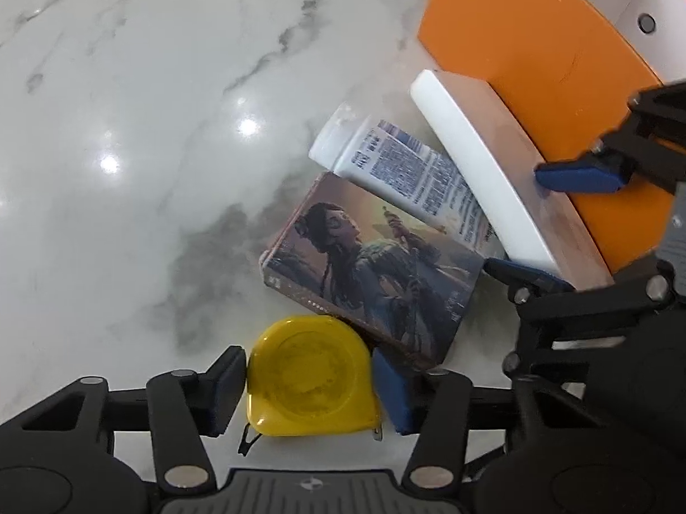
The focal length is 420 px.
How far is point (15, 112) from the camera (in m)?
0.23
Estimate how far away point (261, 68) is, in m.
0.25
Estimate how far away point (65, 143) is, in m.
0.22
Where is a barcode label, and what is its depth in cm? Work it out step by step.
Pixel: (391, 129)
Opposite edges: (379, 121), (421, 149)
Apparent span = √((421 - 379)² + (149 - 121)²) = 50 px
Physical span ≈ 2.6 cm
Depth = focal length × physical span / apparent span = 420 × 2.6 / 50 = 21.8 cm
